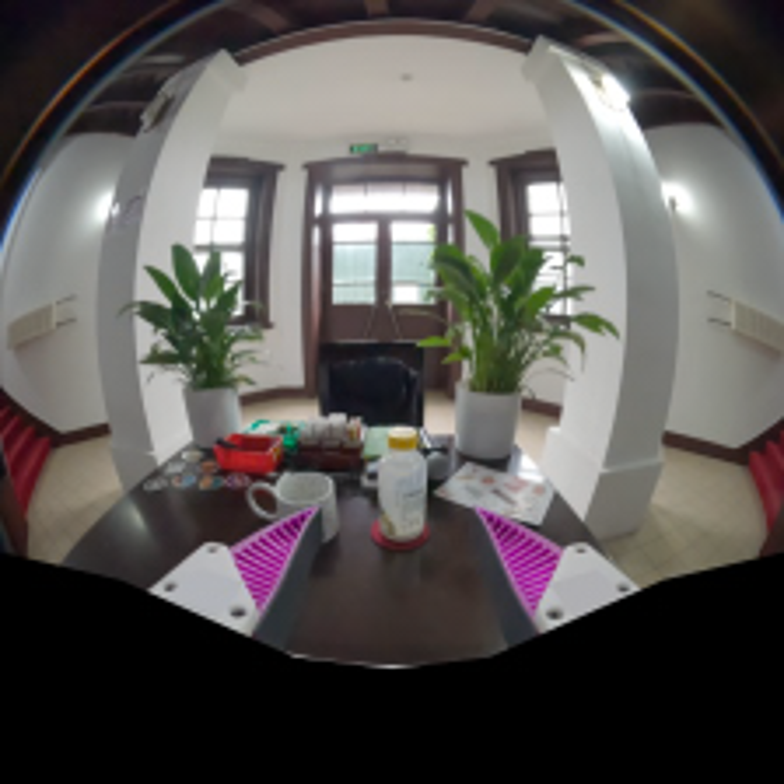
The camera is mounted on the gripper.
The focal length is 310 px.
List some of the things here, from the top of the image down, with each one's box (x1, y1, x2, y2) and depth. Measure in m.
1. green potted plant: [420, 210, 620, 458]; 0.639 m
2. green potted plant: [119, 245, 262, 448]; 0.594 m
3. black office chair: [318, 357, 424, 427]; 1.124 m
4. white plastic bottle: [378, 427, 427, 542]; 0.385 m
5. red plastic basket: [214, 434, 284, 472]; 0.666 m
6. paper sheet: [434, 455, 553, 525]; 0.516 m
7. white mug: [245, 472, 340, 542]; 0.459 m
8. round sticker: [172, 472, 196, 490]; 0.523 m
9. round sticker: [224, 472, 252, 490]; 0.558 m

